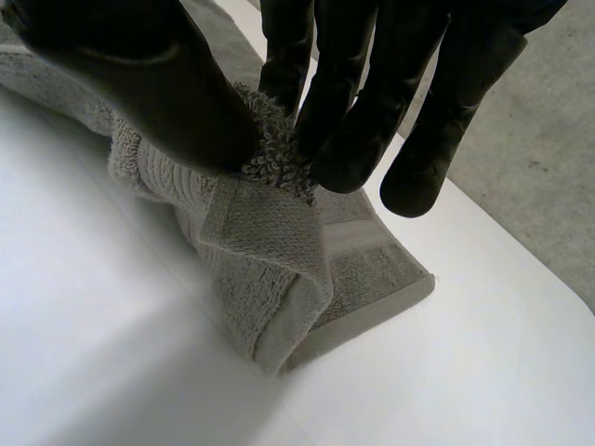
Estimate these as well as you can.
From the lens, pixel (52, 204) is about 23.2 centimeters away.
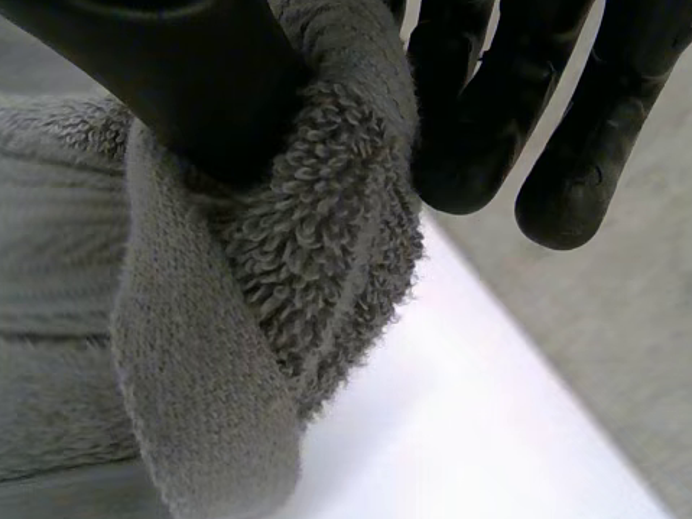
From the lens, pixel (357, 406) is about 36.2 centimeters away.
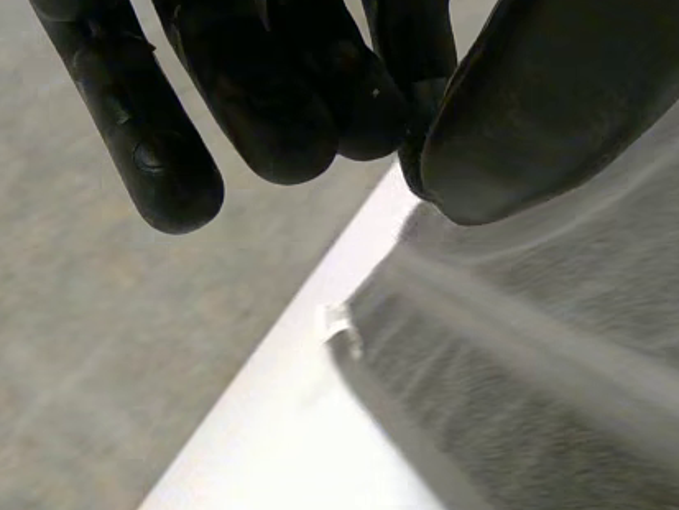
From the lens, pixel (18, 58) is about 54.3 centimeters away.
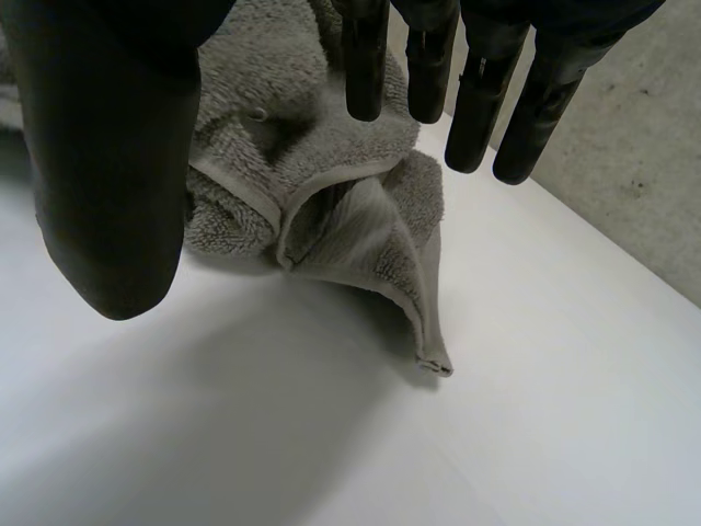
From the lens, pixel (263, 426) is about 15.5 centimeters away.
